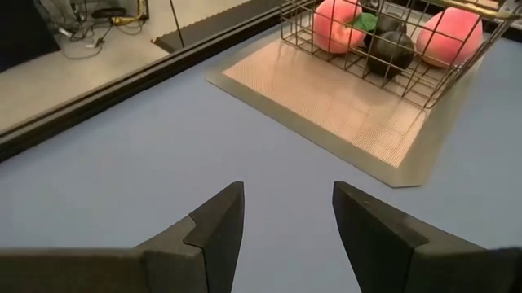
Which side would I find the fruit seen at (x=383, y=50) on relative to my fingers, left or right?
right
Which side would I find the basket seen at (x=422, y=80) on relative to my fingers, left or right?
right
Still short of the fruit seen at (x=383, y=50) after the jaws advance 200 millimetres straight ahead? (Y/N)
Y
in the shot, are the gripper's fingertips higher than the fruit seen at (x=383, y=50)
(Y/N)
N
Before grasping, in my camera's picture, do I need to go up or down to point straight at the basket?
up
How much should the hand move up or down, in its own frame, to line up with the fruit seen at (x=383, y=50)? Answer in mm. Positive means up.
60
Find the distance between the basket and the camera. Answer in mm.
365
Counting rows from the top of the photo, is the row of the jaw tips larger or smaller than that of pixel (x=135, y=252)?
smaller
